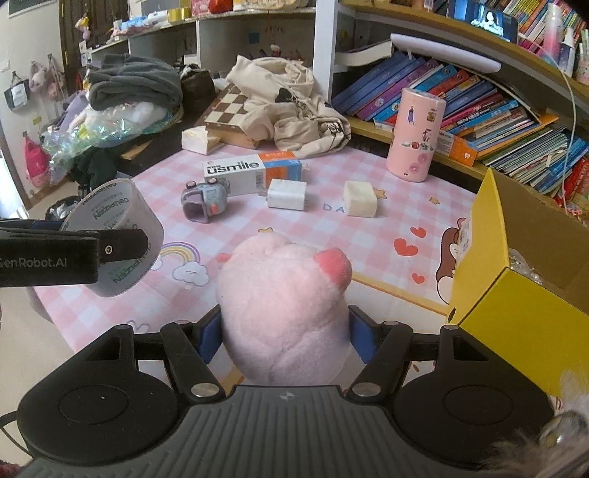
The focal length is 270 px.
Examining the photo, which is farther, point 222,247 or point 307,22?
point 307,22

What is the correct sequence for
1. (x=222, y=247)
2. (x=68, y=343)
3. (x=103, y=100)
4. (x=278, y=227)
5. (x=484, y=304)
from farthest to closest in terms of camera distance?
1. (x=103, y=100)
2. (x=278, y=227)
3. (x=222, y=247)
4. (x=68, y=343)
5. (x=484, y=304)

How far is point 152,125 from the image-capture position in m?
0.506

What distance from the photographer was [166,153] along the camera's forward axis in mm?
504

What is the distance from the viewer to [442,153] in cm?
48.5

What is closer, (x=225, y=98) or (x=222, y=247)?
(x=222, y=247)

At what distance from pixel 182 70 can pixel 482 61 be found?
670 millimetres

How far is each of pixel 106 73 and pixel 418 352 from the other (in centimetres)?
64.9

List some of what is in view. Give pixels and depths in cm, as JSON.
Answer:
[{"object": "pink plush", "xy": [284, 305], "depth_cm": 10.4}, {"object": "yellow box", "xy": [515, 316], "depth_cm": 16.1}]

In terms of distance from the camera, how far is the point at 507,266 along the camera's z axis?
150 mm

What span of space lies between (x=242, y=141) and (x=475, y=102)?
1.674 feet

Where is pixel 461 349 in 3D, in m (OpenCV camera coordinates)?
(0.058, 0.034, 0.072)

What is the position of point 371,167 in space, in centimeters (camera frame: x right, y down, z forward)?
(16.6, -14.8, 49.2)

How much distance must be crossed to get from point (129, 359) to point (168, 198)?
1.228 ft

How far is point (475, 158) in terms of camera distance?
1.573 feet

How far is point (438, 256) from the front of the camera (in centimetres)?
32.4

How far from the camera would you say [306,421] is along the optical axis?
47mm

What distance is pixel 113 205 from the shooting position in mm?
199
